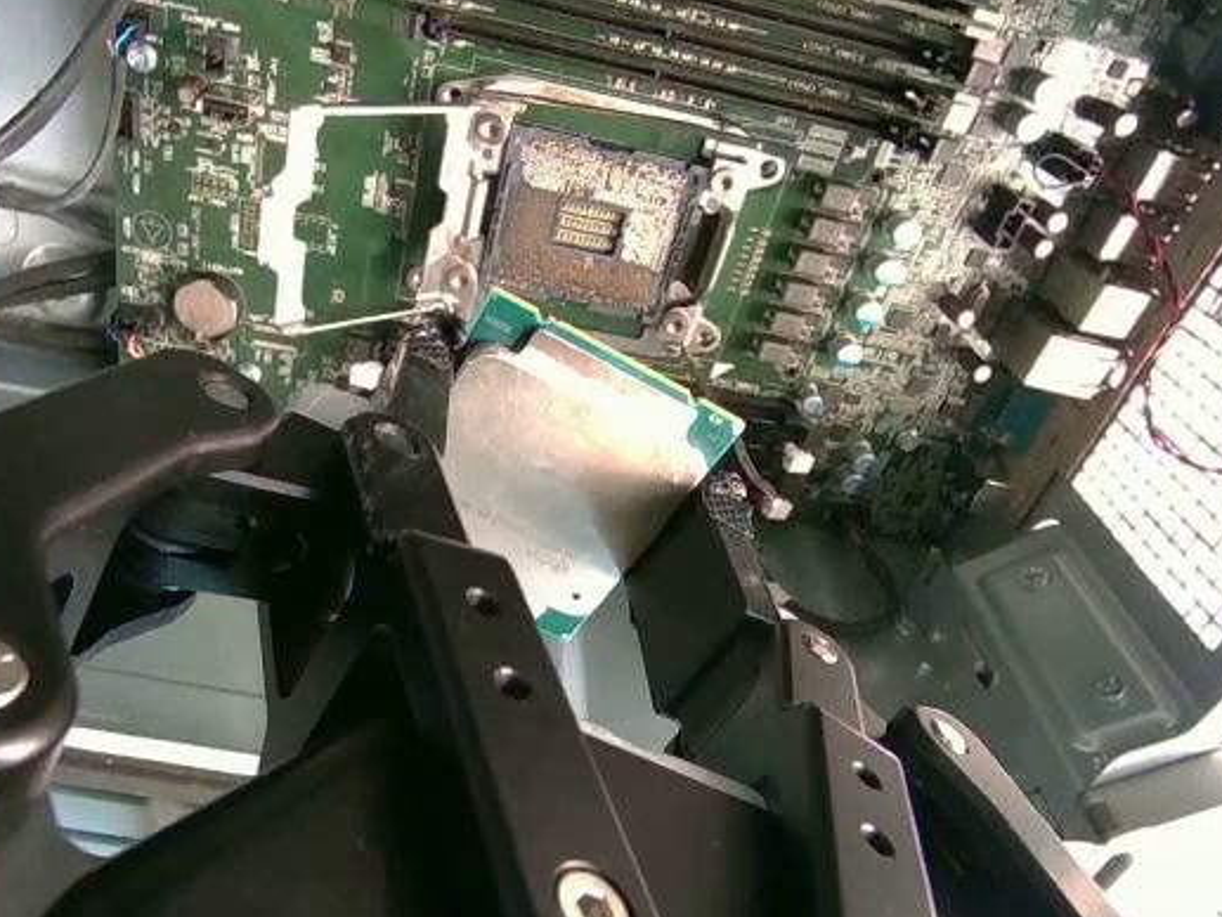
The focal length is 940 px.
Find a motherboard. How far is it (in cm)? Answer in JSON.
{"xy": [816, 178], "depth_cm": 27.5}
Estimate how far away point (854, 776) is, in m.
0.092
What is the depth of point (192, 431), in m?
0.098
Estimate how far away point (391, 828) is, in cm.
7.2
